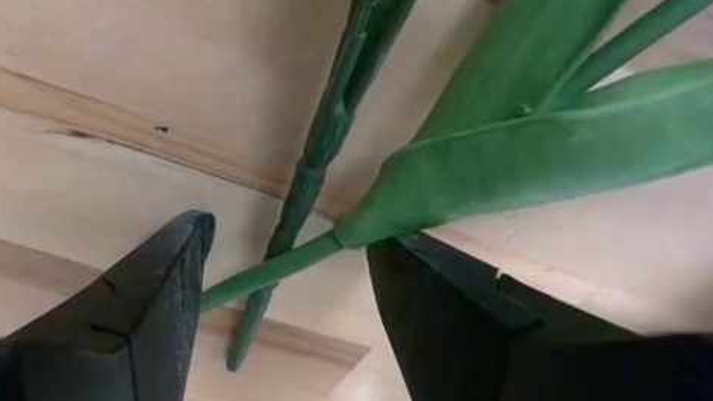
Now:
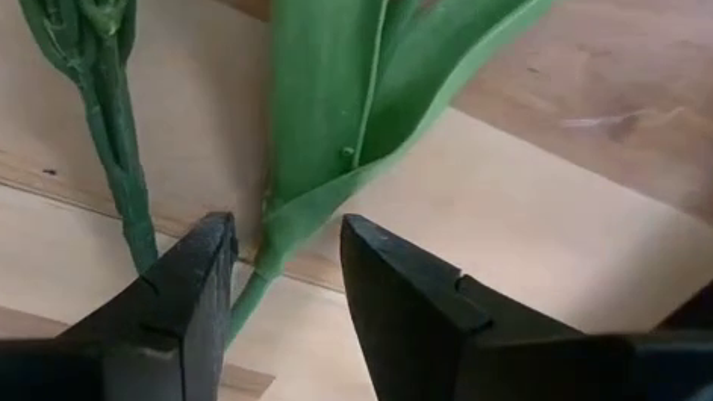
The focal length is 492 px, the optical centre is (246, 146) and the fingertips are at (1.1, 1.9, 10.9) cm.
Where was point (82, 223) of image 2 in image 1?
[190, 183]
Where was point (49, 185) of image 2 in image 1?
[159, 143]
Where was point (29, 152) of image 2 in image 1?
[144, 103]
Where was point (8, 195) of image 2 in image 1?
[114, 153]
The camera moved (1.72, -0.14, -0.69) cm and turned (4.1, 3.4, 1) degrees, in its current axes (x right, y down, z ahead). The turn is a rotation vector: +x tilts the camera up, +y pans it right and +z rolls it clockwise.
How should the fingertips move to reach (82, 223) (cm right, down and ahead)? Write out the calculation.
Match in image 1: (190, 183)
Lens distortion: small
With the camera's turn undone = (190, 183) rotated by (-4.1, -3.4, -1) degrees = (161, 220)
Shift in x = 161 - 82 = 79 px
Pixels from centre = 161 - 246 = -85 px
Depth = (focal length · move right - pixels from centre · move ahead) / shift = (492 · 1.72 - (-85) · (-0.69)) / 79 = (846.24 - 58.65) / 79 = 787.59 / 79 = 10.0 cm
Right of the camera = (x - centre x) · depth / focal length = (82 - 246) · 10.0 / 492 = -3.3 cm
Down from the camera = (y - centre y) · depth / focal length = (223 - 146) · 10.0 / 492 = 1.6 cm
Offset = (right, down, depth) - fingertips = (-3.3, 1.6, 10.0) - (1.1, 1.9, 10.9) = (-4.4, -0.3, -0.9) cm
Between the fingers? maybe
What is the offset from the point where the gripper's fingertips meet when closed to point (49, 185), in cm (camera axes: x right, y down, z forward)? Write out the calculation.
Match in image 1: (159, 143)
Lens distortion: small
With the camera's turn undone = (159, 143) rotated by (-4.1, -3.4, -1) degrees = (129, 180)
Shift in x = 129 - 49 = 80 px
Pixels from centre = 129 - 246 = -117 px
Depth = (focal length · move right - pixels from centre · move ahead) / shift = (492 · 1.72 - (-117) · (-0.69)) / 80 = (846.24 - 80.73) / 80 = 765.51 / 80 = 9.6 cm
Right of the camera = (x - centre x) · depth / focal length = (49 - 246) · 9.6 / 492 = -3.8 cm
Down from the camera = (y - centre y) · depth / focal length = (185 - 146) · 9.6 / 492 = 0.8 cm
Offset = (right, down, depth) - fingertips = (-3.8, 0.8, 9.6) - (1.1, 1.9, 10.9) = (-4.9, -1.1, -1.3) cm
Between the fingers? maybe
